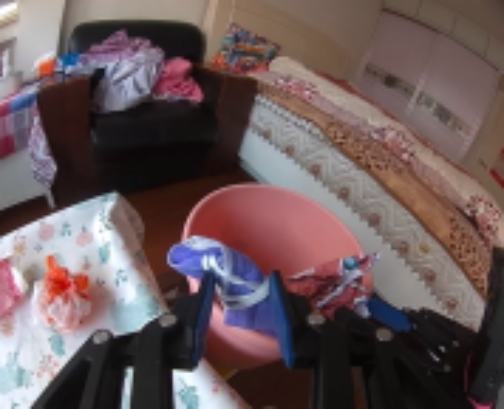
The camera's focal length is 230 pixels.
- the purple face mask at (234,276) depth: 11.8 cm
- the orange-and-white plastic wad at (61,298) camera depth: 12.2 cm
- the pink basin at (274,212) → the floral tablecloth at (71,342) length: 30.9 cm
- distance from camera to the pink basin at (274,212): 34.0 cm
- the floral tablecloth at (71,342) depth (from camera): 12.5 cm
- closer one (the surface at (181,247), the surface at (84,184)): the surface at (181,247)
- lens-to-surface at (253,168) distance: 119.1 cm
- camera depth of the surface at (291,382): 50.2 cm
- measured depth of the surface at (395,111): 228.4 cm
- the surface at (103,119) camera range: 66.9 cm
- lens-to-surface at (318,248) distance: 33.1 cm
